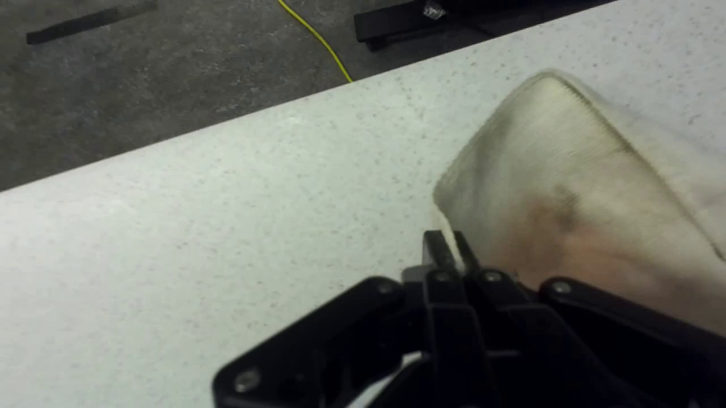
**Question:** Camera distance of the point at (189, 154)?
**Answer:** about 268 millimetres

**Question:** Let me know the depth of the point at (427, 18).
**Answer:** about 1012 millimetres

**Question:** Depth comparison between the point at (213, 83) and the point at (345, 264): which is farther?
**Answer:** the point at (213, 83)

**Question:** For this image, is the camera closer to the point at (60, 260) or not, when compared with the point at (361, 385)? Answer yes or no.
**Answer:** no

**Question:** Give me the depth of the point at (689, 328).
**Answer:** about 102 millimetres

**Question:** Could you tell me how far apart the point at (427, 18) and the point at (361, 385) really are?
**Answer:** about 1041 millimetres

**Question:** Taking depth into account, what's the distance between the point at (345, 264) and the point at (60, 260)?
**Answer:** about 202 millimetres

